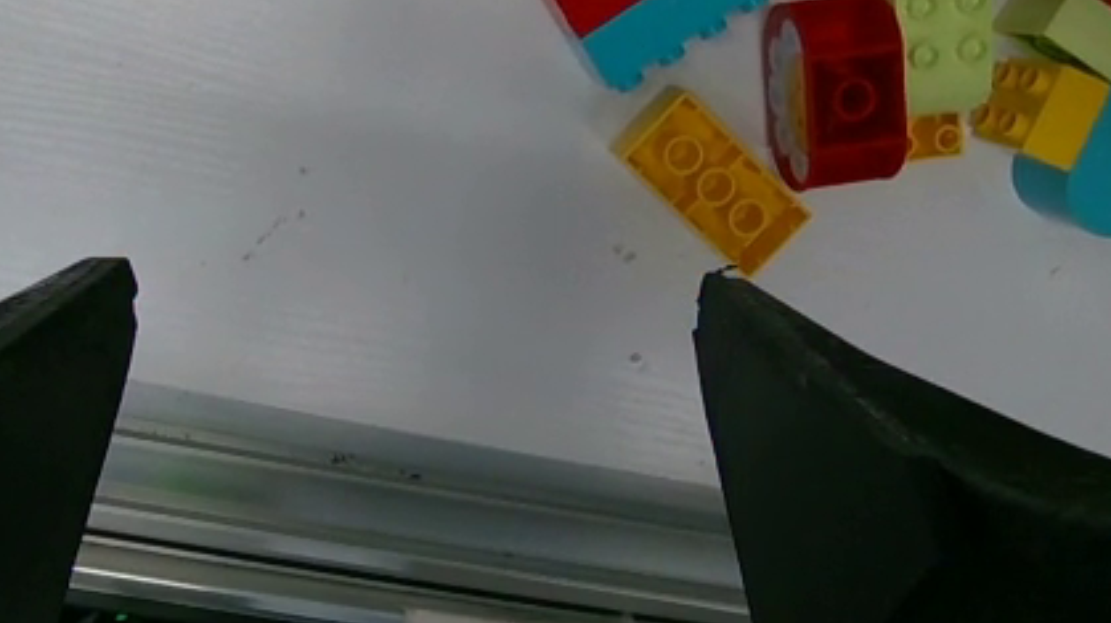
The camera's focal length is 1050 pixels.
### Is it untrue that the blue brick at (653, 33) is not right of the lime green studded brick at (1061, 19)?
no

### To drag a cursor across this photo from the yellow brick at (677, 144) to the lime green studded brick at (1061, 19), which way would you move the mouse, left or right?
right

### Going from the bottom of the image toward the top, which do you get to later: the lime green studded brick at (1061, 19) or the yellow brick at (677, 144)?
the lime green studded brick

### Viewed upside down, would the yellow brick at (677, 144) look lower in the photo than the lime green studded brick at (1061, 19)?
no

